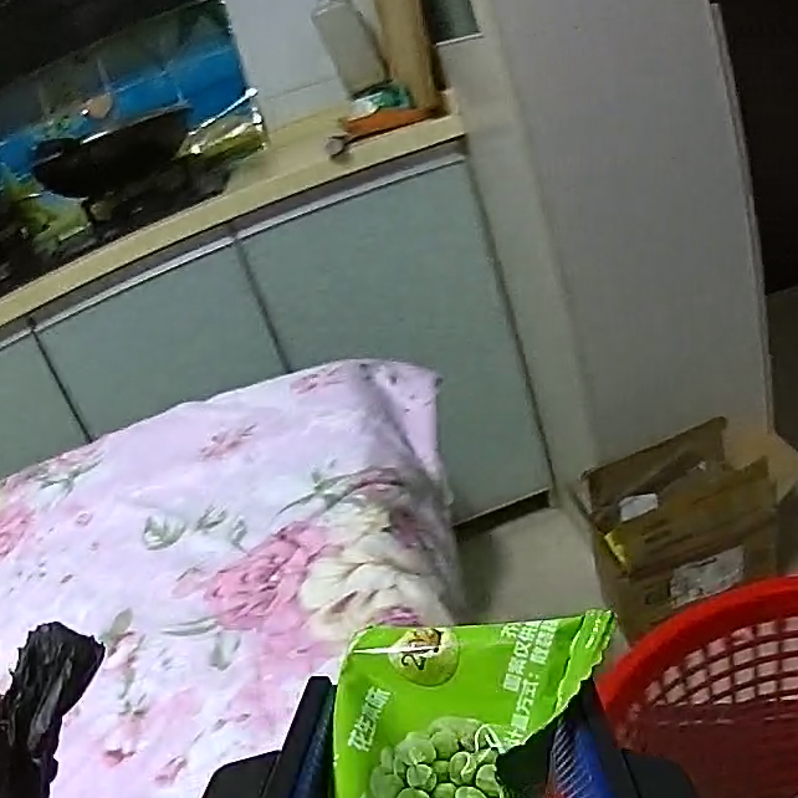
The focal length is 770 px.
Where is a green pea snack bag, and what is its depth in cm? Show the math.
Location: (431, 710)
Endpoints: (334, 709), (544, 767)
Apparent size = sqrt((544 - 334)**2 + (767 - 709)**2) = 218 px
Real size ~ 3.1 cm
Distance from the camera = focal length * real size / apparent size = 770 * 3.1 / 218 = 10.9 cm
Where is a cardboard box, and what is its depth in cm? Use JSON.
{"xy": [680, 513], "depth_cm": 103.8}
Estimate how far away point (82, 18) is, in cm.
117.9
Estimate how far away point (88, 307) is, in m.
1.089
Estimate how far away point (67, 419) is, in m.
1.168
